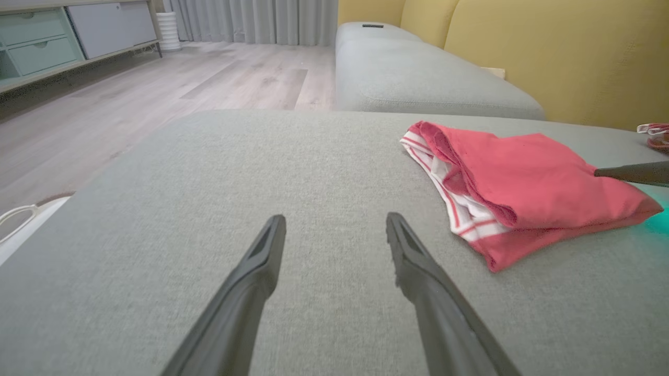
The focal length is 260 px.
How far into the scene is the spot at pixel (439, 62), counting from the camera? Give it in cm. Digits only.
90
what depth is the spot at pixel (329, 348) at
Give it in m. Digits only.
0.17
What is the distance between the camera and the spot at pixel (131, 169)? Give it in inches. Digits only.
12
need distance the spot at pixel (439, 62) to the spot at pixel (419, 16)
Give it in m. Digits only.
1.40
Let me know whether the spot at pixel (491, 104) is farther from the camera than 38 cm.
yes
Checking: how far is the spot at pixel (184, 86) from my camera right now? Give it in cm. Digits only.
177
